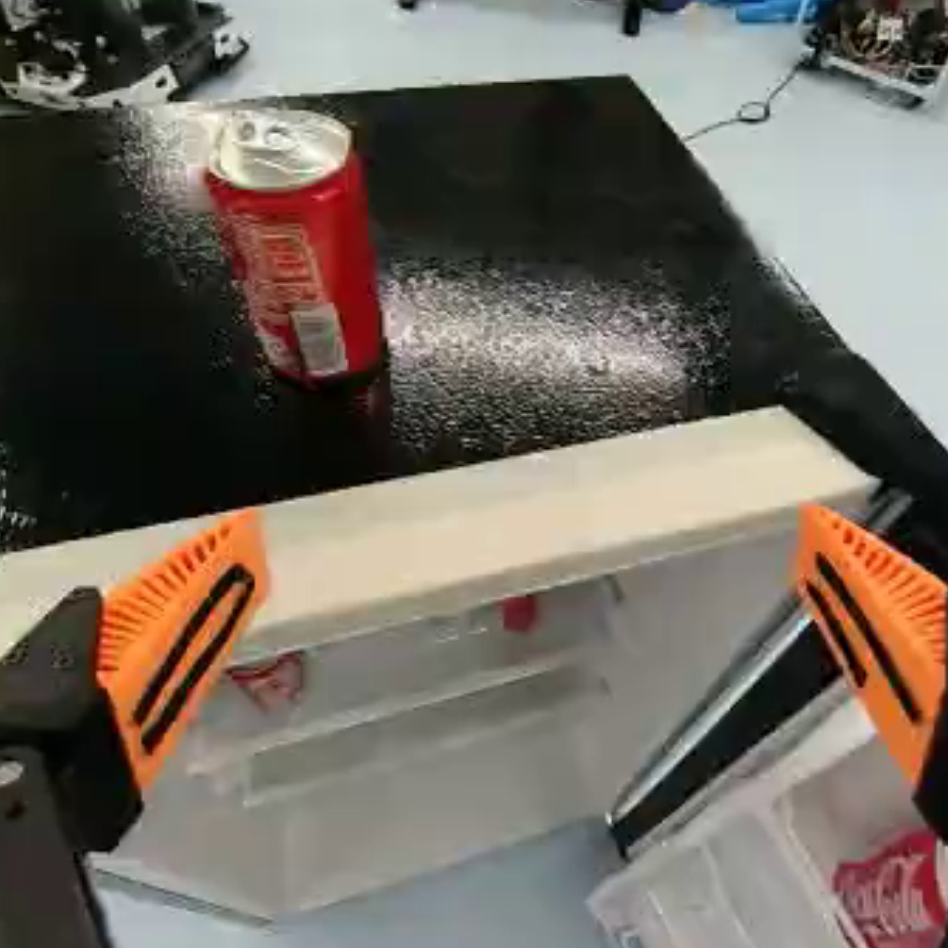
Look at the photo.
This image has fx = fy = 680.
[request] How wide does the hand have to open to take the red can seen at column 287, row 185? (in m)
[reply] 0.05 m
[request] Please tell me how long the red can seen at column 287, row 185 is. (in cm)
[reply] 11 cm
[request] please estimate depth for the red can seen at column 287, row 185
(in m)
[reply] 0.24 m
